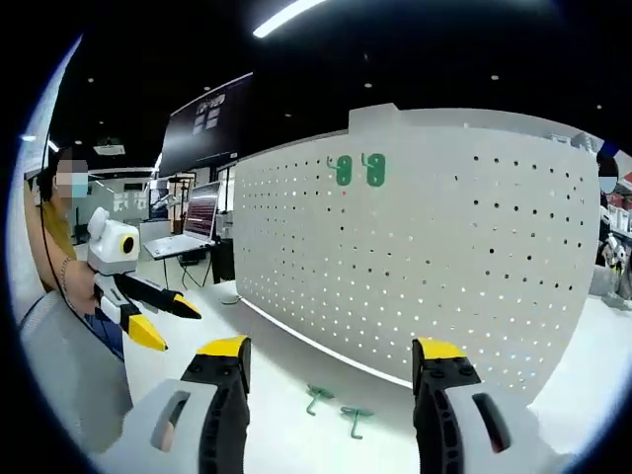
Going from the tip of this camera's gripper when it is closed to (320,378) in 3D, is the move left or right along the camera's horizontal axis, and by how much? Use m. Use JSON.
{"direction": "left", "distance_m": 0.023}

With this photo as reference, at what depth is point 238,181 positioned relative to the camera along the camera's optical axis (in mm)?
485

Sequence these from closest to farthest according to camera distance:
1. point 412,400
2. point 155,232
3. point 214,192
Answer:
point 412,400, point 214,192, point 155,232

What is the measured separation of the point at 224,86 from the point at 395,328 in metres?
0.955

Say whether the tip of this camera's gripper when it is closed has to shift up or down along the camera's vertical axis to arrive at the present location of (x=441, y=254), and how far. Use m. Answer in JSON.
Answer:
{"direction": "up", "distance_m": 0.042}

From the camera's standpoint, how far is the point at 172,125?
70.8cm

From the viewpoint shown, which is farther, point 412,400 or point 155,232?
point 155,232

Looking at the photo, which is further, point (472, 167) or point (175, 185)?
point (175, 185)

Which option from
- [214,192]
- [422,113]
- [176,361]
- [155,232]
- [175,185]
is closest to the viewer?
[176,361]

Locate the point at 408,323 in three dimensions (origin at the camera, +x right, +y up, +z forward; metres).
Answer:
(0.109, -0.110, 0.255)

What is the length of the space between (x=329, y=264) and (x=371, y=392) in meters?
0.217

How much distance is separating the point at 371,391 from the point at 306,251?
256mm

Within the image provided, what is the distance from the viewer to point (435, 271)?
22.8 cm

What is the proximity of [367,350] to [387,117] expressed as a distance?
3.097 meters

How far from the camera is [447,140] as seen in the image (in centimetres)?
19.8

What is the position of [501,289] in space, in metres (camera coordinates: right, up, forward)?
(0.201, -0.055, 0.176)

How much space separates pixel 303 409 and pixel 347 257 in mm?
232

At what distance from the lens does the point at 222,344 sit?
89mm

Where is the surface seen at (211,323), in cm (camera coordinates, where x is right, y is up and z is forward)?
(-26.6, -18.5, 40.0)

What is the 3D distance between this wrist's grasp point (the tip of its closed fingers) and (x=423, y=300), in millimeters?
159

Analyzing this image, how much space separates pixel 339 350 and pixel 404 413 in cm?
16.5

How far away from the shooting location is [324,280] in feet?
1.109

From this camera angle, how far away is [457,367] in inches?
2.38

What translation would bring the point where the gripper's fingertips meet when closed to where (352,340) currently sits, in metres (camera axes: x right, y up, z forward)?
(0.028, -0.105, 0.188)

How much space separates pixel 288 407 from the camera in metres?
0.217

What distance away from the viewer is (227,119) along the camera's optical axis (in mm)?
590

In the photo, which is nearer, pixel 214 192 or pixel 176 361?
pixel 176 361
